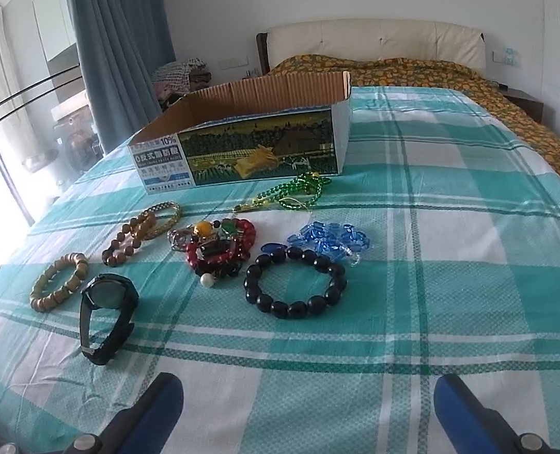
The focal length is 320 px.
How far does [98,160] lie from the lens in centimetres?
189.1

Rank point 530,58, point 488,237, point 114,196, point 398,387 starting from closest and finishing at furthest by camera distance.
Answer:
1. point 398,387
2. point 488,237
3. point 114,196
4. point 530,58

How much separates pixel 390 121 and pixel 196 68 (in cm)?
235.5

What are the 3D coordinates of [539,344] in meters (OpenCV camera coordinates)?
(0.167, 0.068, 0.143)

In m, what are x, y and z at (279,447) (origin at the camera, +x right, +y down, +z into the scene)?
(-0.002, 0.113, 0.136)

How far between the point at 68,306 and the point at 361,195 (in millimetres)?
324

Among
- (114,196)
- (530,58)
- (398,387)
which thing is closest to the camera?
(398,387)

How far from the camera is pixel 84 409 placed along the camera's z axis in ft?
0.555

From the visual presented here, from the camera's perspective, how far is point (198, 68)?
93.30 inches

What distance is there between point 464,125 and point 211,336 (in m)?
0.506

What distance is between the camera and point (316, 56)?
2046mm

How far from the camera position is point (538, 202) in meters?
0.260

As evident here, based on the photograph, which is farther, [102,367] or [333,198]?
[333,198]

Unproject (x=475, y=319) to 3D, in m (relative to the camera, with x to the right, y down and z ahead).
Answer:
(0.128, 0.057, 0.173)

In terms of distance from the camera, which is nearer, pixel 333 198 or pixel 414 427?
pixel 414 427

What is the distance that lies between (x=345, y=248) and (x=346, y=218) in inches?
2.08

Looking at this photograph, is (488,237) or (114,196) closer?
(488,237)

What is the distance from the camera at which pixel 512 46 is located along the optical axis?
178.2 cm

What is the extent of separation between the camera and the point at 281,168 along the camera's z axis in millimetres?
370

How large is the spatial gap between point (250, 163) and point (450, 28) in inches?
94.48

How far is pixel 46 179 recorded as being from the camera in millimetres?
2479

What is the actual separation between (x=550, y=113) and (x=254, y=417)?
296.7 centimetres

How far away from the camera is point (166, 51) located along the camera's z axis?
2405 millimetres
